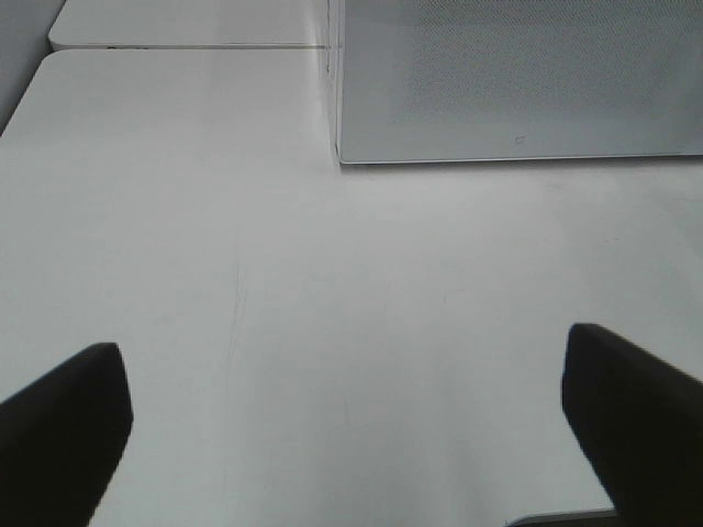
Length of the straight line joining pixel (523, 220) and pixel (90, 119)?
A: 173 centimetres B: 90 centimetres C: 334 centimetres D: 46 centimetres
D
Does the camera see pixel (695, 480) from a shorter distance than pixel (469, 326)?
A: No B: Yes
B
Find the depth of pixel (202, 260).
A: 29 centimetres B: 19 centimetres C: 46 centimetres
C
